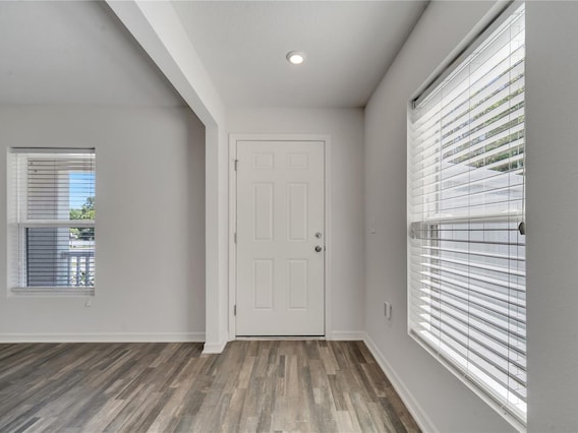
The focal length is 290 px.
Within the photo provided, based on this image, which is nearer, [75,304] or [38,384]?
[38,384]

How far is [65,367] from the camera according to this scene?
7.86 ft

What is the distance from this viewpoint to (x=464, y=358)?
1265 millimetres

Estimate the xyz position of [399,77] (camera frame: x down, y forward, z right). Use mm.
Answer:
(-950, 1974, 756)

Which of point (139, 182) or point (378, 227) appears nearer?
point (378, 227)

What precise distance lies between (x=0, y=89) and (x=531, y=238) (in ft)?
12.8

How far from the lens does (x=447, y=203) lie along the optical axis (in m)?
1.46

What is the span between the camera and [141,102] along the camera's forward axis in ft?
9.40

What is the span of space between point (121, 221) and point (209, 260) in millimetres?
1037

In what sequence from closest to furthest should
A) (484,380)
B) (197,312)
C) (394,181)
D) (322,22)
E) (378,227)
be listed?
1. (484,380)
2. (322,22)
3. (394,181)
4. (378,227)
5. (197,312)

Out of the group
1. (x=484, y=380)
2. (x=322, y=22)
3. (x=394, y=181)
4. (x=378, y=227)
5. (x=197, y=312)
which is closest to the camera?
(x=484, y=380)

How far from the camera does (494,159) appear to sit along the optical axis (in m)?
1.10

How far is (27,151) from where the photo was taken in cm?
301

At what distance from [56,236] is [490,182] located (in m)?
3.72

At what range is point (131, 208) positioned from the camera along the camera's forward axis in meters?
2.94

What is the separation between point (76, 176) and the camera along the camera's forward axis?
3.02 metres

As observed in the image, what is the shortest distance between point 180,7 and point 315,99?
142 cm

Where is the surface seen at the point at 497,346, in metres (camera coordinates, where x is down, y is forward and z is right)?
(0.48, 1.07, 0.78)

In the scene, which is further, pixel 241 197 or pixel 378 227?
pixel 241 197

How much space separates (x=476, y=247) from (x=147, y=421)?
6.51 ft

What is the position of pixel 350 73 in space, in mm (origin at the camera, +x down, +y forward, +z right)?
(-1128, 2282, 487)

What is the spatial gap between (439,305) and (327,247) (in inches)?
58.3

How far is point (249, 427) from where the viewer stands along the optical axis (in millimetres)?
1619
